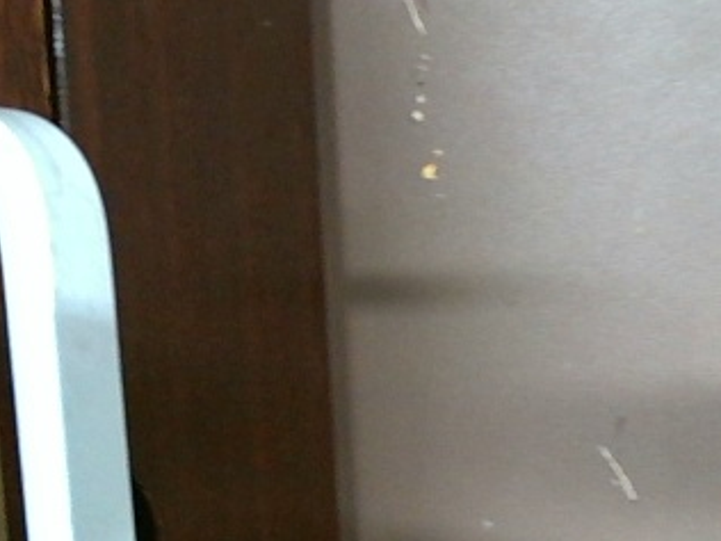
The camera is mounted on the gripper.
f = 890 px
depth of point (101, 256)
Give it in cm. 12.4 cm
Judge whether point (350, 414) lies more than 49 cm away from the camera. no
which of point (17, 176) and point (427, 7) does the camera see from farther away point (427, 7)
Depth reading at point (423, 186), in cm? 25.7 cm
